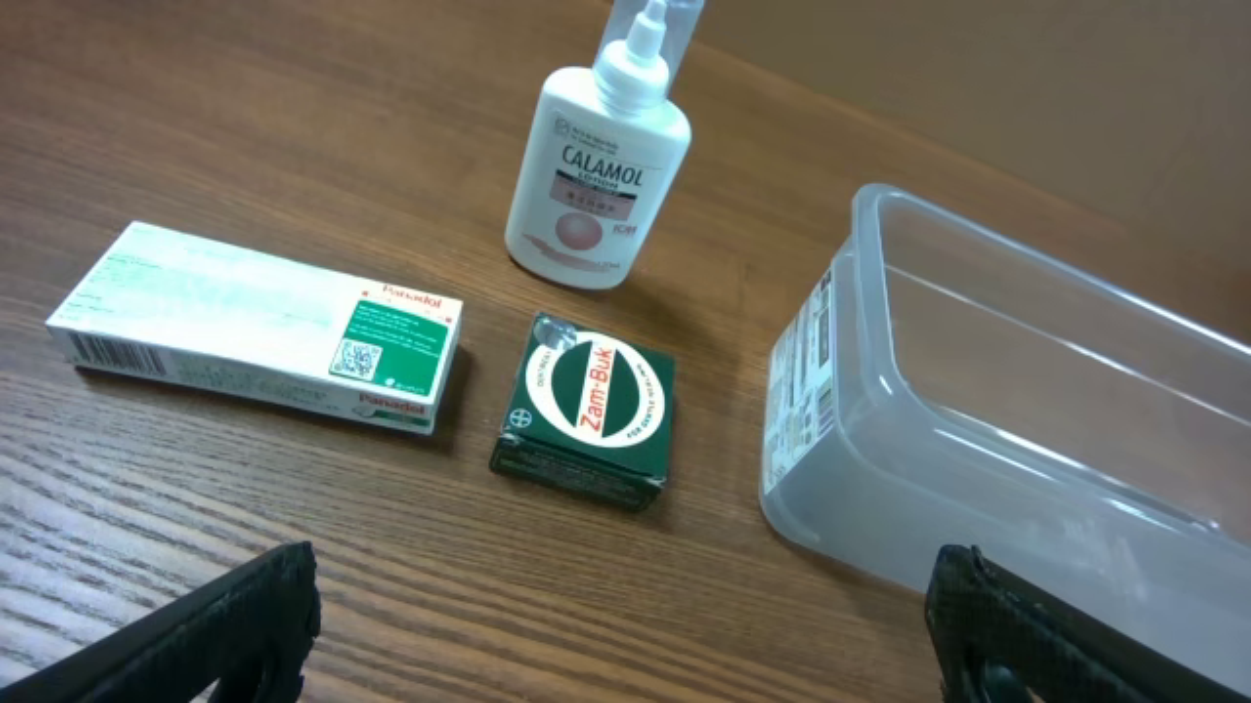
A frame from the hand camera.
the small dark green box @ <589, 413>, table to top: 2.7 centimeters
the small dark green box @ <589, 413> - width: 6.0 centimeters
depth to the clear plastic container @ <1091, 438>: 33.4 centimeters
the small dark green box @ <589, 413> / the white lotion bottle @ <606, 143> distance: 10.4 centimeters
